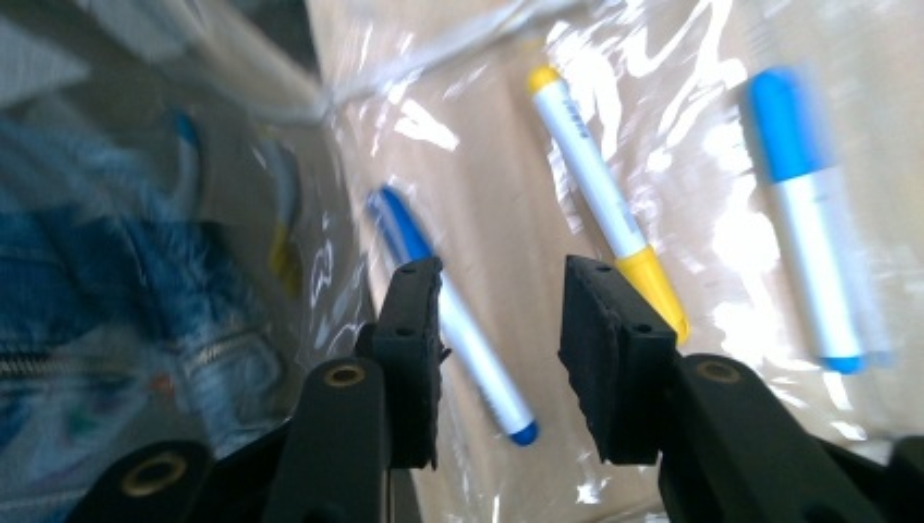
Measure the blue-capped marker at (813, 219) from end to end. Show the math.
True span ≈ 13.3 cm
Edge pixels: (777, 69), (851, 372)
Span in the image = sqrt((851 - 777)^2 + (372 - 69)^2) = 312 px
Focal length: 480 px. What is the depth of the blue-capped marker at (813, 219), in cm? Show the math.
Distance = focal length * true span / span in the image = 480 * 13.3 / 312 = 20.5 cm
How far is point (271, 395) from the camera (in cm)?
26.0
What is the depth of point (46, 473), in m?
0.186
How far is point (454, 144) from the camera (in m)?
0.220
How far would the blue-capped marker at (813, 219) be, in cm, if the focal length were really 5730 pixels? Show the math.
Distance = focal length * true span / span in the image = 5730 * 13.3 / 312 = 244.3 cm
